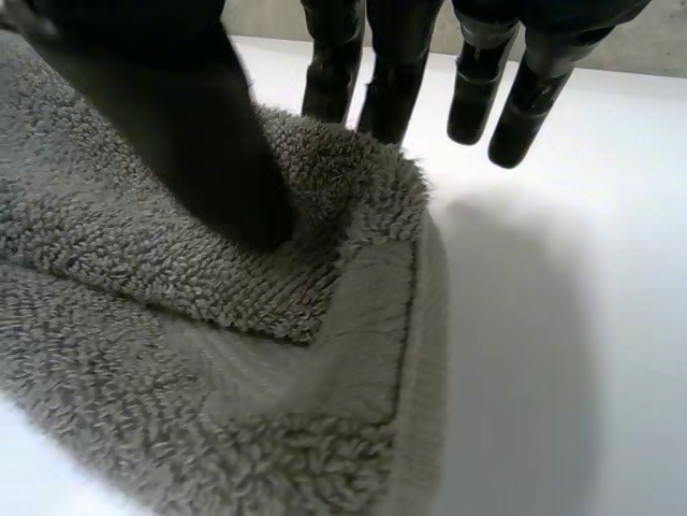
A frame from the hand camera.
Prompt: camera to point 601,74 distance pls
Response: It's 496mm away.

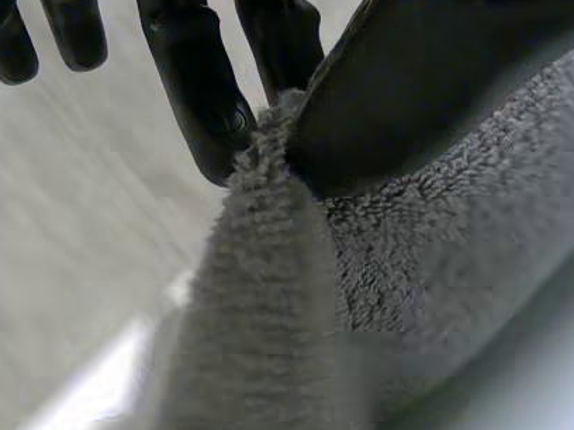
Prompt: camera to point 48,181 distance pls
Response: It's 588mm away.

